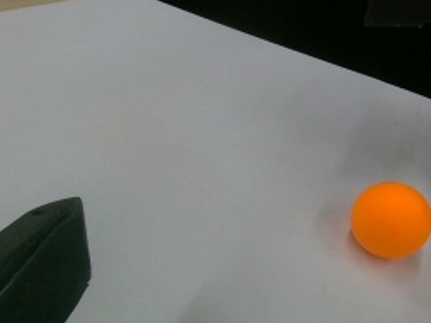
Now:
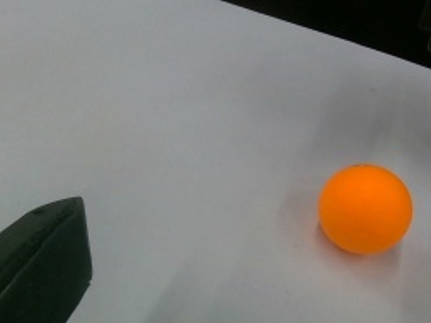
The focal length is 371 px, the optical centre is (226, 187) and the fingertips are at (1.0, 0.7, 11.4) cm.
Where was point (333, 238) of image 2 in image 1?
[363, 245]
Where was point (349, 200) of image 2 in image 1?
[379, 210]
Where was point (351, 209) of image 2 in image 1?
[381, 218]
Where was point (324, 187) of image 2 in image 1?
[356, 200]
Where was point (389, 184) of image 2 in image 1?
[413, 198]
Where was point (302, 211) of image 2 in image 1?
[335, 221]
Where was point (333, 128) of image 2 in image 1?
[360, 153]
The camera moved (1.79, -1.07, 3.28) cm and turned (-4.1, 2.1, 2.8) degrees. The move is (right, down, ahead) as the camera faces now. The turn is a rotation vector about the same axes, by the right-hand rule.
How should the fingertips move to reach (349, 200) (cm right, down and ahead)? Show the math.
Match in image 1: (379, 210)
Lens distortion: small
Corrected for the turn = (379, 210) rotated by (4.1, -2.1, -2.8) degrees = (363, 176)
Shift in y = 176 - 200 = -24 px
Pixels from centre = 176 - 187 = -11 px
Depth = (focal length * move down - pixels from centre * move ahead) / shift = (371 * (-1.07) - (-11) * 3.28) / (-24) = (-396.97 - (-36.08)) / (-24) = -360.89 / (-24) = 15.0 cm
Right of the camera = (x - centre x) * depth / focal length = (349 - 226) * 15.0 / 371 = 5.0 cm
Down from the camera = (y - centre y) * depth / focal length = (200 - 187) * 15.0 / 371 = 0.5 cm
Offset = (right, down, depth) - fingertips = (5.0, 0.5, 15.0) - (1.0, 0.7, 11.4) = (4.0, -0.2, 3.6) cm
Would the fingertips close on that exact spot? no
